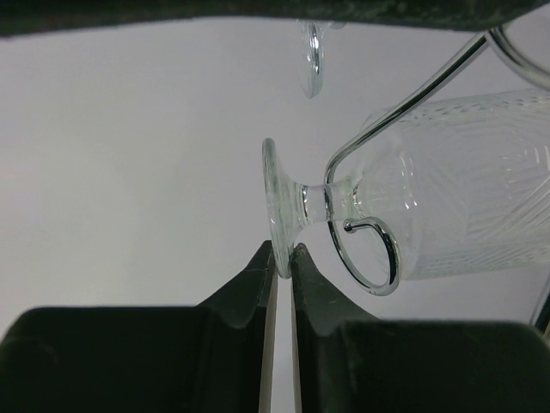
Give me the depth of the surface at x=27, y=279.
43.1 centimeters, roughly.
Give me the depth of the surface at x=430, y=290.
47.3 centimeters, roughly.
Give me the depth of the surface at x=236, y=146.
39.6 centimeters, roughly.
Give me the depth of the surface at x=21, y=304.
44.0 centimeters, roughly.
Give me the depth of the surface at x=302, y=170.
40.9 centimeters, roughly.
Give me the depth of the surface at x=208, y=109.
38.2 centimeters, roughly.
